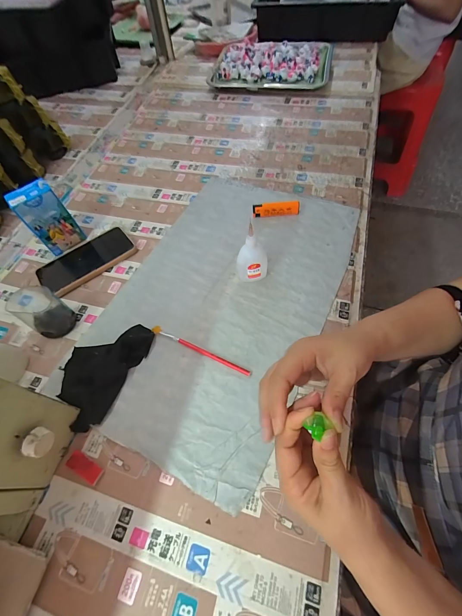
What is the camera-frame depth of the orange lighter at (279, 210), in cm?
49.2
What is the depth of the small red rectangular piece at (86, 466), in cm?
31.4
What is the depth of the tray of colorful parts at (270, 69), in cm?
74.3
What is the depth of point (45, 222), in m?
0.45
